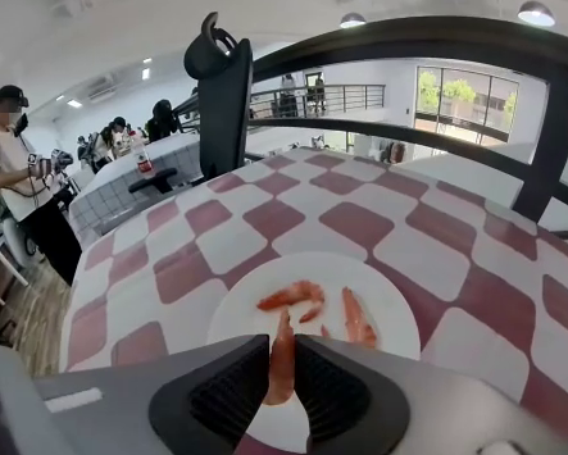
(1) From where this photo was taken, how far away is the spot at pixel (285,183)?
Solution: 33.9 centimeters or so.
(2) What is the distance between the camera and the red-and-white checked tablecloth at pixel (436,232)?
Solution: That's 18.8 centimeters.
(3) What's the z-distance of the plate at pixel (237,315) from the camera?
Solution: The depth is 14.2 centimeters.
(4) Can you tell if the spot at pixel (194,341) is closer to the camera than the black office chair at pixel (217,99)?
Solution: yes
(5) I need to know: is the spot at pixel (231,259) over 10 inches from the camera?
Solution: no
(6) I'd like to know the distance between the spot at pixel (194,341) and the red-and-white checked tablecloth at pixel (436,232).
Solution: 26.9 centimeters
